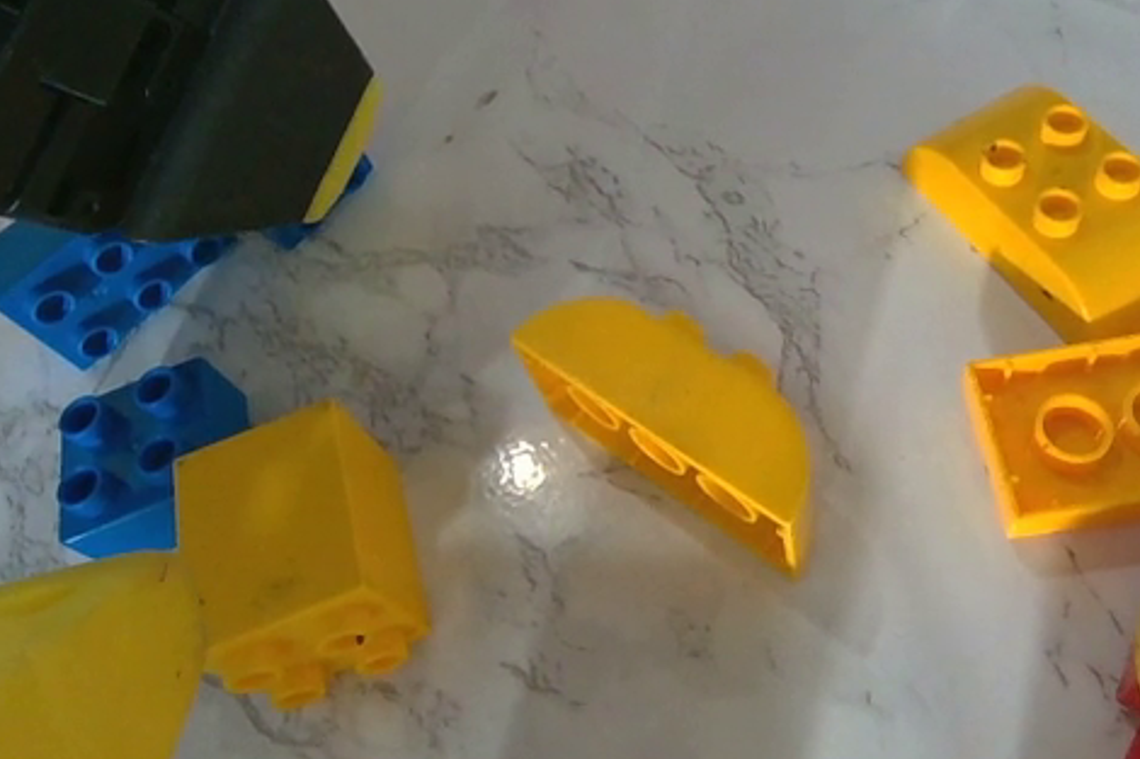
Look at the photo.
If a tracker's offset is estimated x minus true x (rightward positive), and it put the estimate on the yellow block seen at 694,415 when the truth was the yellow brick seen at 1092,238, is the offset positive or negative?
Answer:
negative
Tapping the yellow block seen at 694,415 on its left side as the camera sees it: will that move the yellow block seen at 694,415 away from the blue brick seen at 122,437?
Answer:
yes
To shift a digital zoom from framing the blue brick seen at 122,437 to framing the yellow brick seen at 1092,238, which horizontal direction must the view pan in the image, right or left?
Answer:
right
Which of the yellow brick seen at 1092,238 or the yellow block seen at 694,415 leaves more empty space between itself and the top of the image?
Answer:
the yellow block
